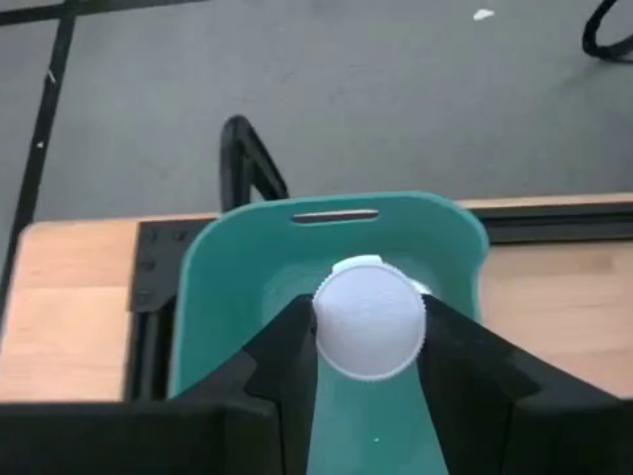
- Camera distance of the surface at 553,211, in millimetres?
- Somewhere near 243 millimetres.
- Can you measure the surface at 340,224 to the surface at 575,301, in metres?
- Around 0.146 metres, point to point.
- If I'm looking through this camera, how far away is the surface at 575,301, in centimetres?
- Depth: 24.3 centimetres.
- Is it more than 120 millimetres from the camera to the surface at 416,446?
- Yes
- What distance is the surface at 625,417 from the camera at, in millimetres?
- Approximately 39 millimetres.
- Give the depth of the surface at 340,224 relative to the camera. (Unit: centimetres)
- I'd estimate 22.6 centimetres.
